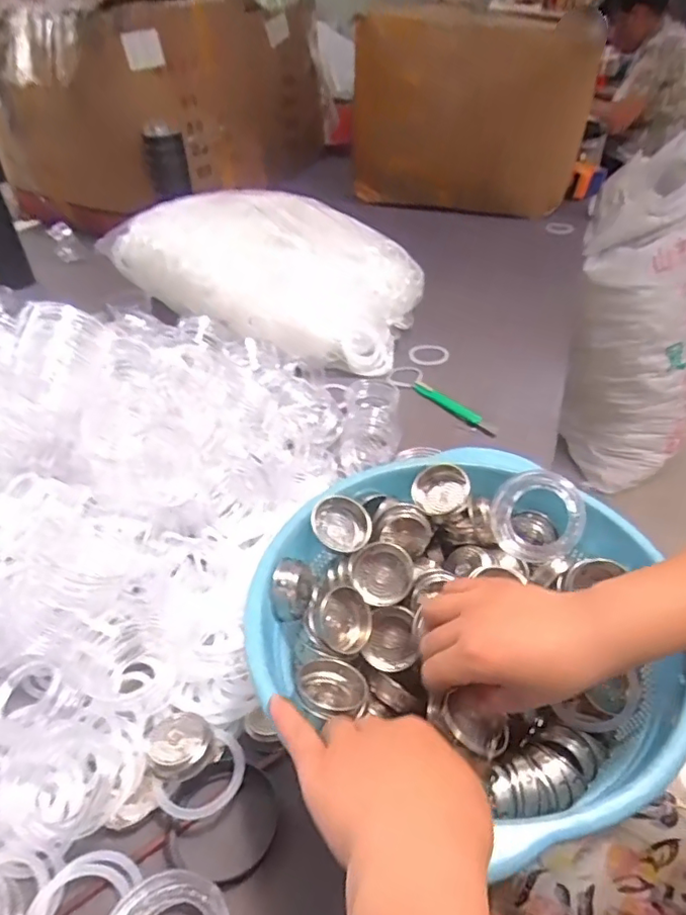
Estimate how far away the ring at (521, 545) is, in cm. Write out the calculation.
Endpoints: (489, 516), (586, 516)
Actual size ≈ 7.5 cm
Size in the image = 586 - 489 = 97 px
Focal length ≈ 570 px
Distance from the camera = focal length · actual size / size in the image = 570 · 7.5 / 97 = 44.1 cm
